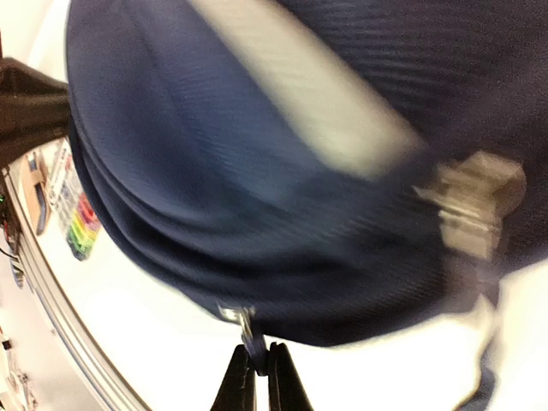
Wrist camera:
Query: Find the distance between pixel <174, 301> and pixel <251, 367>.
A. 18.3cm
B. 28.2cm
Result: A
Query: I wonder if pixel <251, 367> is further away from the camera than pixel <47, 166>.
A. Yes
B. No
Result: B
Query: So how far away from us is pixel <116, 299> in this picture?
A. 27.8cm
B. 48.1cm
Result: A
Query: Tell me the distance between the camera and pixel <91, 319>.
A. 17.0cm
B. 56.6cm
C. 31.0cm
Result: C
Query: Is it the case that pixel <174, 301> lies farther from the camera than pixel <113, 363>?
A. Yes
B. No
Result: B
Query: Give the 3D distance separating pixel <53, 306> and pixel <113, 363>.
A. 21.1cm
B. 14.5cm
Result: B
